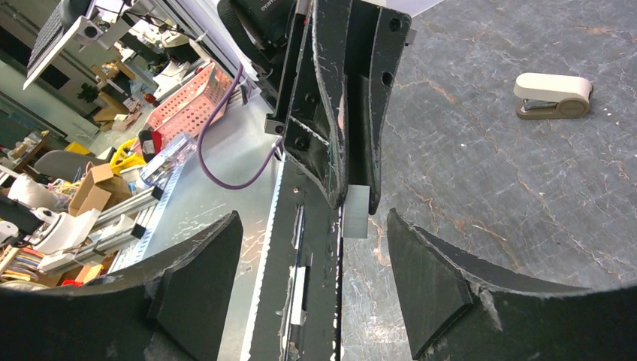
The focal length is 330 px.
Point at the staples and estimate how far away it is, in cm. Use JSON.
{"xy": [358, 213], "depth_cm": 16.1}
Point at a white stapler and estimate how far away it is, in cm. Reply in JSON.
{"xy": [551, 96], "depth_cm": 31.9}
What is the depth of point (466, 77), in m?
0.45
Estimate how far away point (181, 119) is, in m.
0.83
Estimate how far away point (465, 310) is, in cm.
7.1
